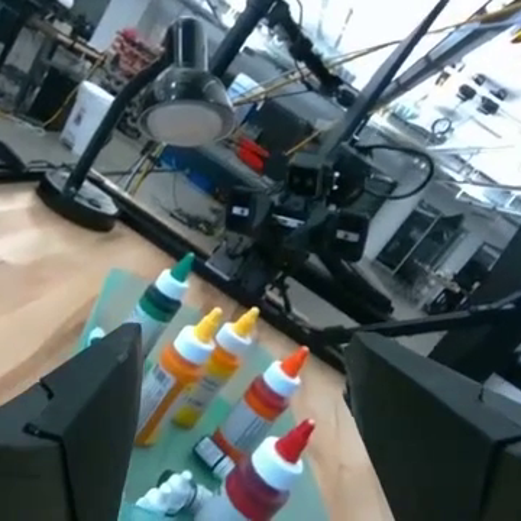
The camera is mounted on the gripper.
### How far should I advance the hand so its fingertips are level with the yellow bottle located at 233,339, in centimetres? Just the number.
18.8

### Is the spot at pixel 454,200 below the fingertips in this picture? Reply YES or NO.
NO

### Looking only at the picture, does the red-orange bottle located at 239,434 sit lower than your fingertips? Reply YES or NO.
YES

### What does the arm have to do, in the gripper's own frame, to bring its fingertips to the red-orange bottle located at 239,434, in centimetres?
right by 1.2; down by 16.7; forward by 17.0

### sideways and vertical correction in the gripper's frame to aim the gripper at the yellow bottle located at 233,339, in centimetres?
right by 0.8; down by 10.2

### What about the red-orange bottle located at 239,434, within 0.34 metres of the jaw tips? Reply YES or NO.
YES

